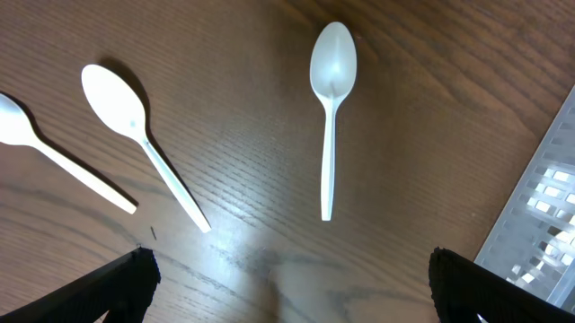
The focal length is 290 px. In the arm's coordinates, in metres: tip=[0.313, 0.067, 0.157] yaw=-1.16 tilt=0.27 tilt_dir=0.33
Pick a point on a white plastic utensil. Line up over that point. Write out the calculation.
White plastic utensil: at (334, 58)
Where the gripper would land: (283, 164)
Error right in the image ≈ 0.041 m
Error up in the image ≈ 0.089 m
Image right, in the arm's axes = (cos(yaw), sin(yaw)) = (cos(-1.16), sin(-1.16)) = (0.399, -0.917)
Image up, in the arm's axes = (-sin(yaw), cos(yaw)) = (0.917, 0.399)
Move = error right × image right + error up × image up = 0.041 × (0.399, -0.917) + 0.089 × (0.917, 0.399) = (0.098, -0.002) m
New position = tip + move = (0.313, 0.067) + (0.098, -0.002) = (0.411, 0.065) m
Length of the move = √(0.098² + (-0.002)²) = 0.098 m
Already lined up (within 0.02 m)? 0.098 ≥ 0.02, so no
